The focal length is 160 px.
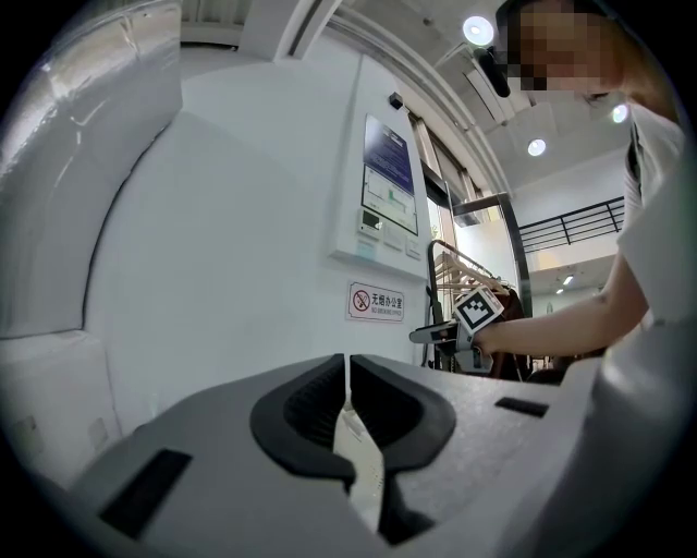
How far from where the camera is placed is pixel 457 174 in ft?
10.788

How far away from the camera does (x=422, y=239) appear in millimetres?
684

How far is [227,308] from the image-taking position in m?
0.312

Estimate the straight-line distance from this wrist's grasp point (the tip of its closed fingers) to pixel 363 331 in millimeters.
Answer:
406

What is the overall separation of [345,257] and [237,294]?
0.991 feet

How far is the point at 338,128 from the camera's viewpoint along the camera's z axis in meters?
0.592

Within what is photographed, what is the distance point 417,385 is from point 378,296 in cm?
49.2

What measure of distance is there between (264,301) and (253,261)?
0.100 m

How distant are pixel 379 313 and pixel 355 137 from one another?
2.392ft

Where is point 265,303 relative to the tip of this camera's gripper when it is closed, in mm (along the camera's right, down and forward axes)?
(-203, 11, 252)

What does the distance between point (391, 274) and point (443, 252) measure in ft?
1.301

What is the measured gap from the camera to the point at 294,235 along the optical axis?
0.428 metres

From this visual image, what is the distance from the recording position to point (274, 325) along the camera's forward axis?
0.365m

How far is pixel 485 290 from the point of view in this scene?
0.265 meters

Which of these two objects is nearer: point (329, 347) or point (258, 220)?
point (258, 220)

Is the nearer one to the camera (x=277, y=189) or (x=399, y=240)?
(x=277, y=189)

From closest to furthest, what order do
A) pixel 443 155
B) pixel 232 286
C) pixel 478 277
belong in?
pixel 232 286, pixel 478 277, pixel 443 155

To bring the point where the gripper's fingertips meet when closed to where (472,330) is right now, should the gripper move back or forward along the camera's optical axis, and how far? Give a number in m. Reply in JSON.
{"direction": "forward", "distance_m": 0.143}

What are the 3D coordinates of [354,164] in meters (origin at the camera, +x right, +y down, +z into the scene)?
(0.025, -0.420, 0.544)

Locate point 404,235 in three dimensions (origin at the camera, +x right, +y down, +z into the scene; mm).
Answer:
(222, -158, 612)

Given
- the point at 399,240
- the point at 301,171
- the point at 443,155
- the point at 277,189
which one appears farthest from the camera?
the point at 443,155

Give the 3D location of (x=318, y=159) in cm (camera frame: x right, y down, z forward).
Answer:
(-10.4, -41.7, 51.0)

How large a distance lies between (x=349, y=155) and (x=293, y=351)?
0.682 metres

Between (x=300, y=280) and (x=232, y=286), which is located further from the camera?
(x=300, y=280)

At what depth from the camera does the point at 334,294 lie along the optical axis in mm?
466

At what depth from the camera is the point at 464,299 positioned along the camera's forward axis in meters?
0.277

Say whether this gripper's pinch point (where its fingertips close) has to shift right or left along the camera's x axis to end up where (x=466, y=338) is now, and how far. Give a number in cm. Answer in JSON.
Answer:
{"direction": "right", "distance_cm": 21.8}
